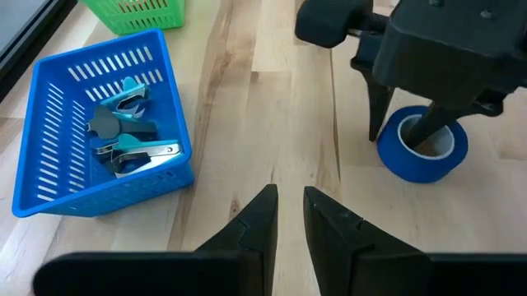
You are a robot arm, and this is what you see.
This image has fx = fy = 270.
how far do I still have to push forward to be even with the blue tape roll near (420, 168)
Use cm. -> 8.5 cm forward.
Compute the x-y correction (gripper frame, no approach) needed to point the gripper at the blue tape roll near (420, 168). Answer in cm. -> In the gripper's own frame, pointing the fingers straight at the blue tape roll near (420, 168) calls for a shift of 10.5 cm right and 2.5 cm down.
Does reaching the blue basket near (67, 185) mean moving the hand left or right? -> Left for the blue basket near (67, 185).
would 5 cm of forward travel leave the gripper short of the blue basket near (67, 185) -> yep
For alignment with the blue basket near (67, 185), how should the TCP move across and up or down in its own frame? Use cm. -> In the gripper frame, pointing the fingers straight at the blue basket near (67, 185) calls for a shift of 16.5 cm left and 4.0 cm down.
